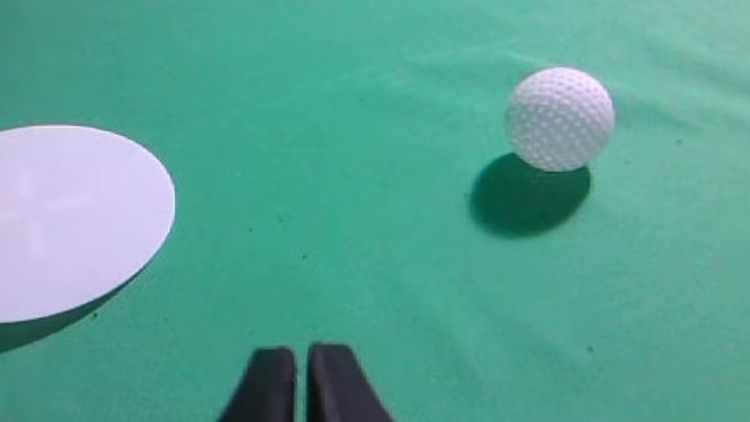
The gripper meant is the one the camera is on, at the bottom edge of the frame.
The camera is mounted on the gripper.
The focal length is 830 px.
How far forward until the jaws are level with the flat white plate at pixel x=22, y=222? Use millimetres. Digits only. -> 217
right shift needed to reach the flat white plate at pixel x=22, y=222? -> no
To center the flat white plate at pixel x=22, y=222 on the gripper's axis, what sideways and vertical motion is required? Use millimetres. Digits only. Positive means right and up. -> [-115, -63]
